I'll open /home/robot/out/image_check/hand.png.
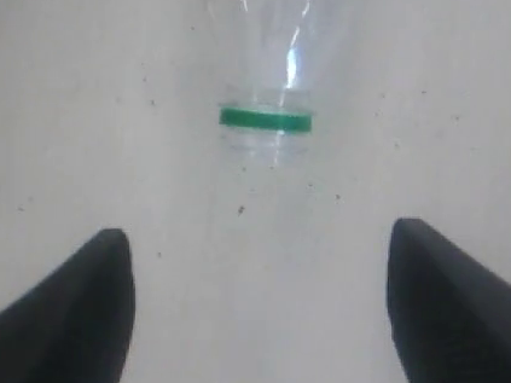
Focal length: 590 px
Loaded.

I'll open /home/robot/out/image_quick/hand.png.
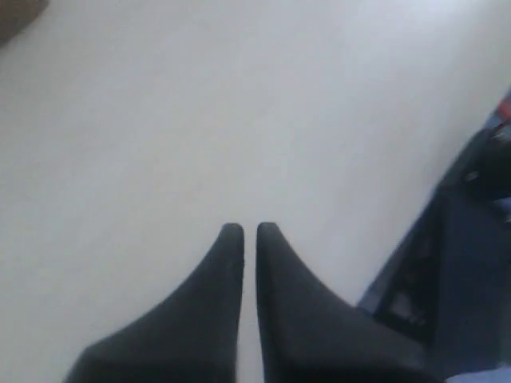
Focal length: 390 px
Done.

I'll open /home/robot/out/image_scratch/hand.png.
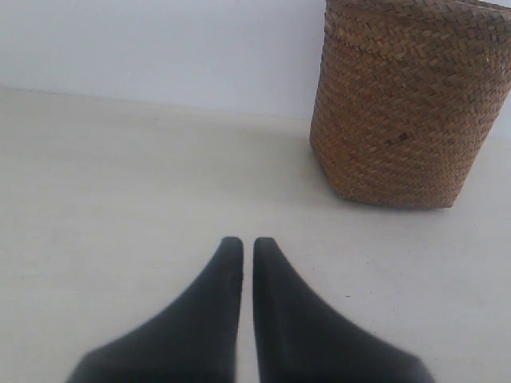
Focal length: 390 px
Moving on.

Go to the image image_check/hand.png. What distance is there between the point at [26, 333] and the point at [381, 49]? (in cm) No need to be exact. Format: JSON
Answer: {"result_cm": 18}
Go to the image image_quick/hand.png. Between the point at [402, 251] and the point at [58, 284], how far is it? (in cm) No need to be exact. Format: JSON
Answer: {"result_cm": 35}
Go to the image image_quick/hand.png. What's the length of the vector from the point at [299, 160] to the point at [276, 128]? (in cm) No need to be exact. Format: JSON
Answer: {"result_cm": 5}
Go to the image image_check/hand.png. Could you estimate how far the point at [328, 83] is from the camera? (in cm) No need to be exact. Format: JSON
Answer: {"result_cm": 23}
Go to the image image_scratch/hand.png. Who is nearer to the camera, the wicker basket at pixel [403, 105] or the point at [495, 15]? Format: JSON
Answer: {"result": "point at [495, 15]"}
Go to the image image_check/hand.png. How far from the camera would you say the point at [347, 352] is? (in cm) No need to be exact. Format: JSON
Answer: {"result_cm": 23}
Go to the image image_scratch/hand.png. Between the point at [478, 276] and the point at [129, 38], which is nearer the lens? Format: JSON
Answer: {"result": "point at [478, 276]"}
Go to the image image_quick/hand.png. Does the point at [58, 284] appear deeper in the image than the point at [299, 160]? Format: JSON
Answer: {"result": false}
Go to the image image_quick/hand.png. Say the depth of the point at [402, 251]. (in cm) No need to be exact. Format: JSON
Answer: {"result_cm": 45}
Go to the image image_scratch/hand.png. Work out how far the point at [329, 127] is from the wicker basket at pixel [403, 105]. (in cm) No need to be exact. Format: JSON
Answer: {"result_cm": 11}
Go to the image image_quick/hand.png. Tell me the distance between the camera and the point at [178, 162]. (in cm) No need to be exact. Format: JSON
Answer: {"result_cm": 41}
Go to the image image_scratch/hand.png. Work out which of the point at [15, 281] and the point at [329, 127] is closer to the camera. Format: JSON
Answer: {"result": "point at [15, 281]"}
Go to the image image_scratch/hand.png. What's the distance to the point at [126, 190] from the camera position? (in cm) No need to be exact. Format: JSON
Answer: {"result_cm": 47}
